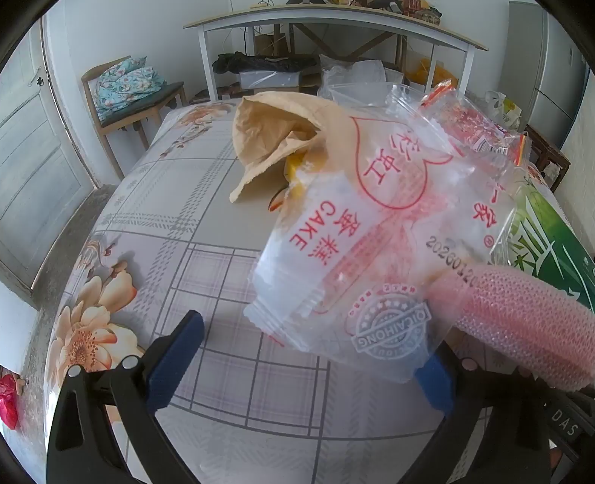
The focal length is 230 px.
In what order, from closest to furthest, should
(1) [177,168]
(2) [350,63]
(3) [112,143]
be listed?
1. (1) [177,168]
2. (3) [112,143]
3. (2) [350,63]

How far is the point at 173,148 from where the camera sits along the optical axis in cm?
23.7

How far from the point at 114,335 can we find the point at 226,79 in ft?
4.75

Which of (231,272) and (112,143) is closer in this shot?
(231,272)

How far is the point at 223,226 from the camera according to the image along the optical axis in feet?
0.52

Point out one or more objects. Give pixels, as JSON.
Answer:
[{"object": "crumpled brown paper bag", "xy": [281, 129]}, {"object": "clear cake wrapper", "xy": [356, 238]}, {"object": "white desk", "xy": [334, 16]}, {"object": "pink mesh sponge", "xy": [523, 321]}]

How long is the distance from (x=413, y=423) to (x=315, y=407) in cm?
5.3

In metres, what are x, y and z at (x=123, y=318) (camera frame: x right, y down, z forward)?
(-0.110, 0.047, 0.111)

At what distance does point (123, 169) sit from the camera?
1.05m

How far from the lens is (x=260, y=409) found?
0.290ft

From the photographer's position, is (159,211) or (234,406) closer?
(234,406)

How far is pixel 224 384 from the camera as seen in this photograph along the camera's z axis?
0.313ft

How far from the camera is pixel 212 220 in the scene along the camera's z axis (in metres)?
0.16

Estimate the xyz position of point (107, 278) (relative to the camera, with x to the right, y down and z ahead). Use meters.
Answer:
(-0.140, 0.025, 0.128)

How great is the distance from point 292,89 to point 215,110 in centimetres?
86.7

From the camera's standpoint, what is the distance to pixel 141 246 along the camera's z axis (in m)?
0.15

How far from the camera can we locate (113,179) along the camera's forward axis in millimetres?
1062
